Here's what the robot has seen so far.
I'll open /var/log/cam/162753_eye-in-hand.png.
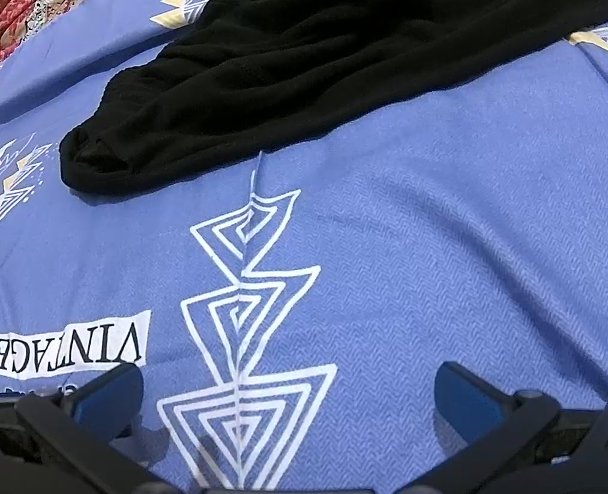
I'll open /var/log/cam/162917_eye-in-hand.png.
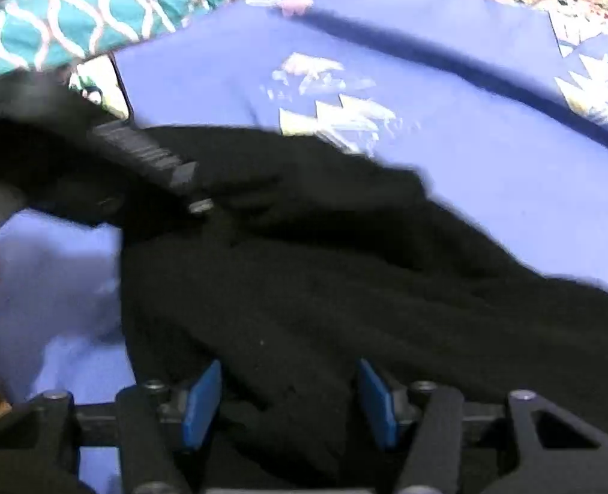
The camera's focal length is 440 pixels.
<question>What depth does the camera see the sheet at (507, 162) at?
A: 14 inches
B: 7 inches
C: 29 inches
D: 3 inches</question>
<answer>A</answer>
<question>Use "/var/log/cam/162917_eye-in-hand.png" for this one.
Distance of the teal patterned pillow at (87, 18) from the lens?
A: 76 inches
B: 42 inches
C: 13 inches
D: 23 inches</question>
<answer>D</answer>
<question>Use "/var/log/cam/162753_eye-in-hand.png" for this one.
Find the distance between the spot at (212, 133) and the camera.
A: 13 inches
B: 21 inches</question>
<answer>A</answer>
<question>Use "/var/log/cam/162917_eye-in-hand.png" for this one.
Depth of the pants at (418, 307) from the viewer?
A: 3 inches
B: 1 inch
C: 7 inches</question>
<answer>C</answer>
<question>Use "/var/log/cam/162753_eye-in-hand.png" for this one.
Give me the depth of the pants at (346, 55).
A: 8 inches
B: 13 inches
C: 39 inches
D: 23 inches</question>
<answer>B</answer>
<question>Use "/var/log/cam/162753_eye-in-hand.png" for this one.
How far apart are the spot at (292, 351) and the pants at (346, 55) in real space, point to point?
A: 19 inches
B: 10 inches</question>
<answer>B</answer>
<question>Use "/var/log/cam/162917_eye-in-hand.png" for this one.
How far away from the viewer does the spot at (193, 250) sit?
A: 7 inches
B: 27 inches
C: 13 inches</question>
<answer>A</answer>
